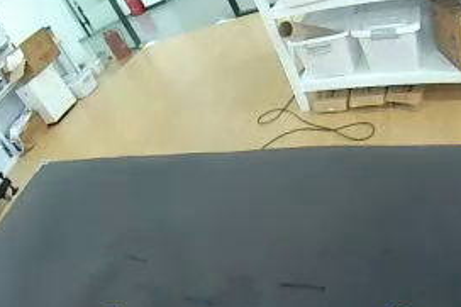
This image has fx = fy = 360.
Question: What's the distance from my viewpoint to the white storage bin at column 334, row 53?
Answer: roughly 141.2cm

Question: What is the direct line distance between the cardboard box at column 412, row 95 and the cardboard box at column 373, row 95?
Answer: roughly 18.1cm

